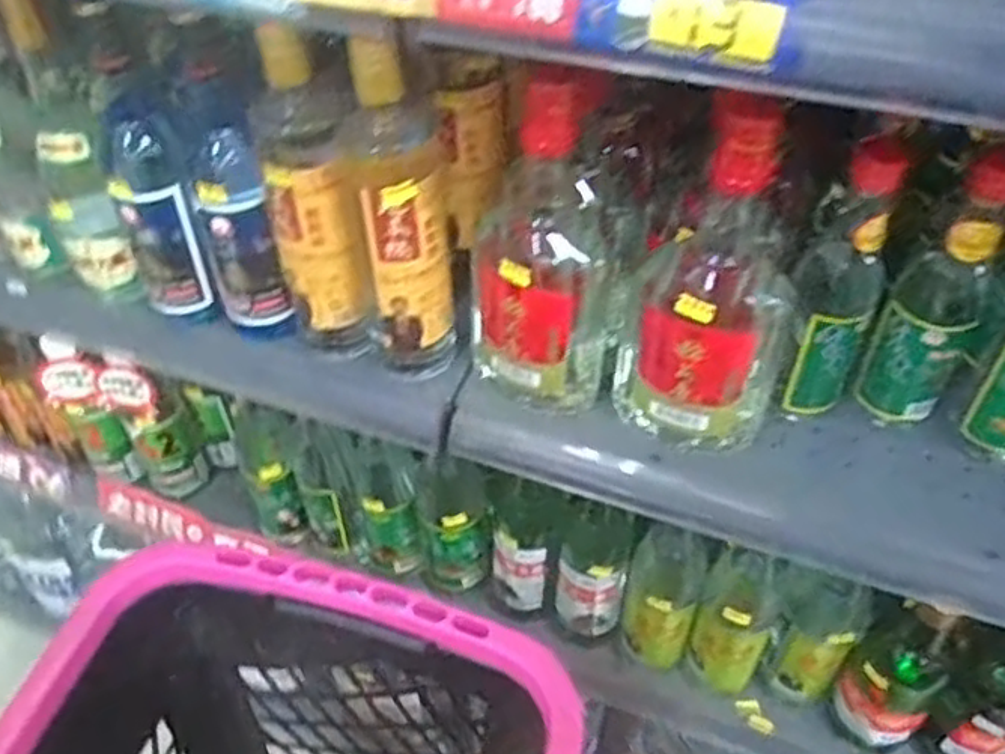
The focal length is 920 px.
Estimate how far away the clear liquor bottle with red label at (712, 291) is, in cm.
59.5
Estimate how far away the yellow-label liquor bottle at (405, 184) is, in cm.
64.6
